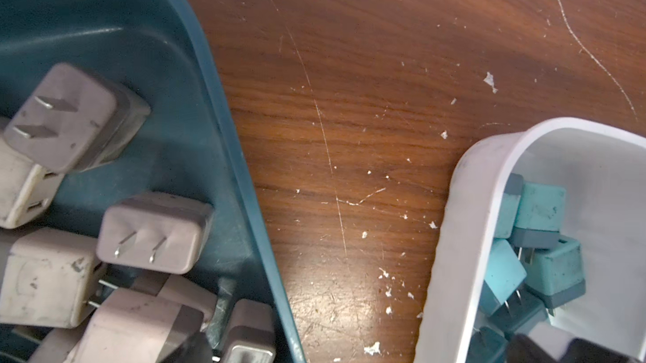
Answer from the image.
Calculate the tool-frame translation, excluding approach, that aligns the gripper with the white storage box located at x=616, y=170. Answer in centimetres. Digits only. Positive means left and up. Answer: [-20.4, -2.6]
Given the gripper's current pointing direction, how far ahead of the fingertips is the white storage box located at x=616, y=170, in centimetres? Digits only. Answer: 13.8
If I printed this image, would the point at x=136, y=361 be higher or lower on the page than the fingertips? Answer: lower
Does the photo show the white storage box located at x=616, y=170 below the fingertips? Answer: no
